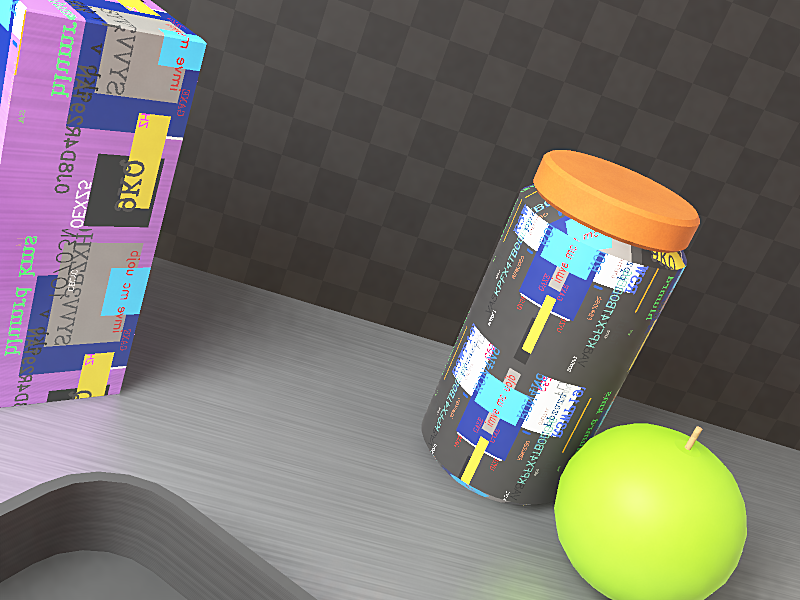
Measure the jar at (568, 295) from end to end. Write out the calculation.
Real size ≈ 15.9 cm
Edges: (472, 490), (631, 171)
Apparent size = √((631 - 472)² + (490 - 171)²) = 356 px
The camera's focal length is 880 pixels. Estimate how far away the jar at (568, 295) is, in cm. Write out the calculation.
Depth = focal length × real size / apparent size = 880 × 15.9 / 356 = 39.3 cm
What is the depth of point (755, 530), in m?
0.458
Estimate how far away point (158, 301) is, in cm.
45.5
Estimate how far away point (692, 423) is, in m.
0.547
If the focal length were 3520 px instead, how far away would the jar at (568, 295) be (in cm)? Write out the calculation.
Depth = focal length × real size / apparent size = 3520 × 15.9 / 356 = 157.2 cm
